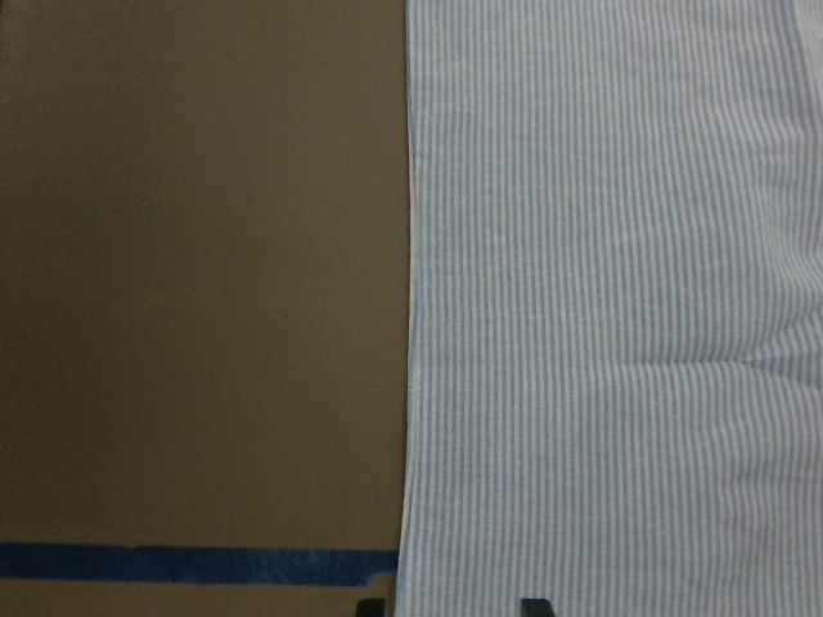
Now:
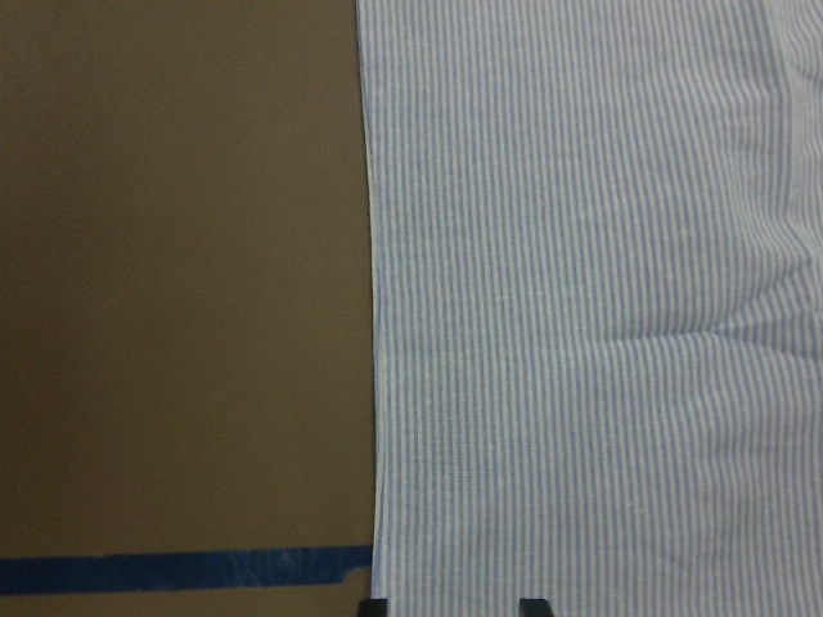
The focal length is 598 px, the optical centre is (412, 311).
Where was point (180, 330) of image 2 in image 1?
[222, 331]
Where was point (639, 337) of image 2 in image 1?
[668, 363]
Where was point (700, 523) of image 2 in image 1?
[719, 548]
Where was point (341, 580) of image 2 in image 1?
[366, 583]
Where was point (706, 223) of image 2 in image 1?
[738, 255]
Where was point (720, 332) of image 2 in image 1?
[747, 362]
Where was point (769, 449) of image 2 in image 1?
[790, 479]
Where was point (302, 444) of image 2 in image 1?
[334, 448]
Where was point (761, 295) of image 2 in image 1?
[789, 328]
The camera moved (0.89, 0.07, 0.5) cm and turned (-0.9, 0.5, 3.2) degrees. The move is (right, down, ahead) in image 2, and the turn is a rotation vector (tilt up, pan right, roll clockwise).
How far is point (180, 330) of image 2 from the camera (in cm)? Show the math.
In image 1: (222, 331)
Lens distortion: small
Corrected for the turn = (222, 331) rotated by (0.9, -0.5, -3.2) degrees = (218, 332)
Shift in x = 218 - 180 = 38 px
Pixels from centre = 218 - 412 = -194 px
Depth = (focal length · move right - pixels from centre · move ahead) / shift = (598 · 0.89 - (-194) · 0.5) / 38 = (532.22 - (-97)) / 38 = 629.22 / 38 = 16.6 cm
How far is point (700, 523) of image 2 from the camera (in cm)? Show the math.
In image 1: (719, 548)
Lens distortion: small
Corrected for the turn = (719, 548) rotated by (0.9, -0.5, -3.2) degrees = (723, 519)
Shift in x = 723 - 700 = 23 px
Pixels from centre = 723 - 412 = 311 px
Depth = (focal length · move right - pixels from centre · move ahead) / shift = (598 · 0.89 - 311 · 0.5) / 23 = (532.22 - 155.5) / 23 = 376.72 / 23 = 16.4 cm
